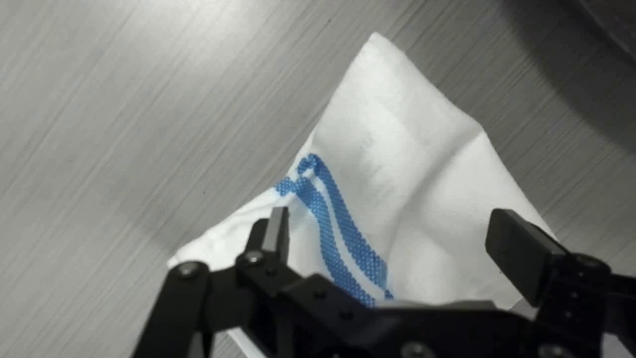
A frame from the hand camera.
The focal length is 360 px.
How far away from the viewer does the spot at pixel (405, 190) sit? That's 0.171 meters.
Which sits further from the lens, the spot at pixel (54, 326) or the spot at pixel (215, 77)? The more distant is the spot at pixel (54, 326).
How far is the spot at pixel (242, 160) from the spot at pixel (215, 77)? About 0.043 meters apart.
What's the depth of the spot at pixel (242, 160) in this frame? Its depth is about 0.191 meters.
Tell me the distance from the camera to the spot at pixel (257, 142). I'd estimate 0.189 meters.
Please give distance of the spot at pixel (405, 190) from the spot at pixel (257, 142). It's about 0.079 meters.
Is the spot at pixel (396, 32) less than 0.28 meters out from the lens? yes
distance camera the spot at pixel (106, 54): 0.182 meters, roughly.
